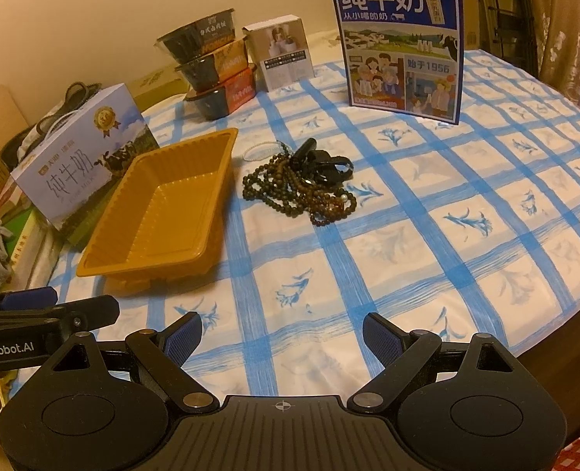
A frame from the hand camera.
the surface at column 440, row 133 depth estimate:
17.4 inches
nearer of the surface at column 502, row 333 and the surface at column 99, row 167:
the surface at column 502, row 333
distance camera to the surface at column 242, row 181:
17.4 inches
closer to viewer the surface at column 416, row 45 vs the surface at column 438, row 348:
the surface at column 438, row 348
